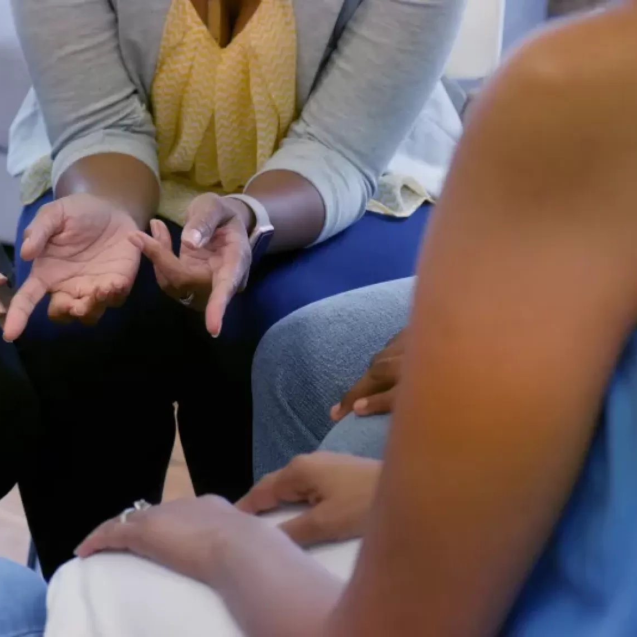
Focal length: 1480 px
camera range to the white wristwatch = 1.29 meters
